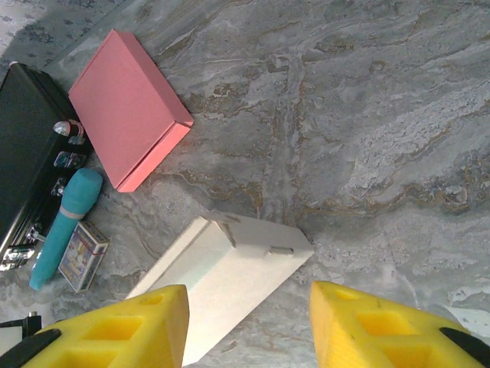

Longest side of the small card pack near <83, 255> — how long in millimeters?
93

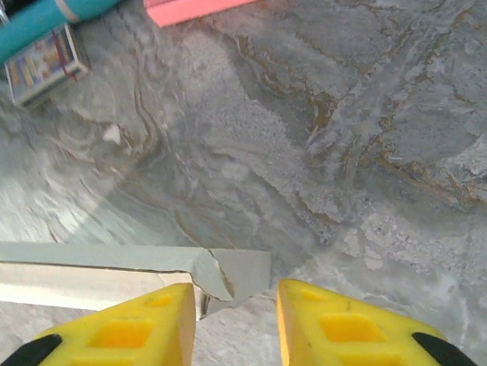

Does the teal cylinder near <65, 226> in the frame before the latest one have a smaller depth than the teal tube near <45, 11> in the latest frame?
no

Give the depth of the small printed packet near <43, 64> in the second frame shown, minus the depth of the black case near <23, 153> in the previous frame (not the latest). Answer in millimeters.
-79

